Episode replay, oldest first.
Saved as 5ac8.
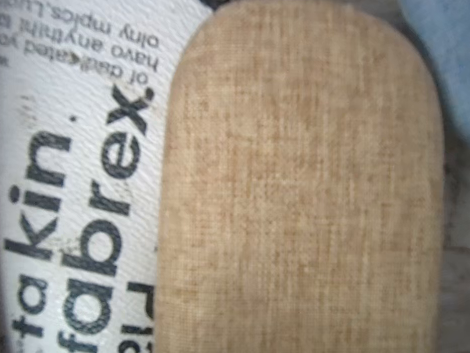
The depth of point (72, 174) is 8.6 cm.
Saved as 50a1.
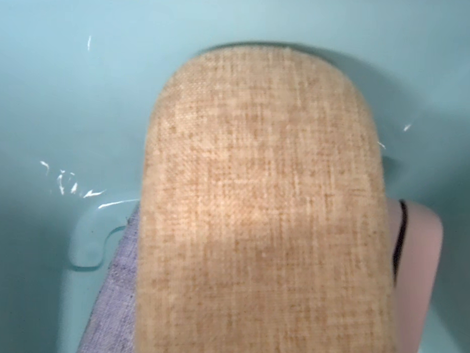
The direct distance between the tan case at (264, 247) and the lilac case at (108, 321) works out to 10.3 cm.
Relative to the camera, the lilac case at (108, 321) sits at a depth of 14.5 cm.
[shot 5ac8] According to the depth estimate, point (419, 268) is 6.2 cm from the camera.
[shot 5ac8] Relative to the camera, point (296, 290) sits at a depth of 6.1 cm.
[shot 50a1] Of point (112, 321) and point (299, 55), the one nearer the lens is point (299, 55).
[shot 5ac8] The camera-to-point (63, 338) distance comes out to 8.5 cm.
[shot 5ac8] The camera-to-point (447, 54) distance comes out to 7.0 cm.
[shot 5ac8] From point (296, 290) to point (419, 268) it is 2.5 cm.
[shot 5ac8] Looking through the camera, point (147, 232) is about 8.4 cm away.
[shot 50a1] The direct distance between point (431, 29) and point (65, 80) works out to 9.1 cm.
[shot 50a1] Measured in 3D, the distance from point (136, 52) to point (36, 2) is 2.1 cm.
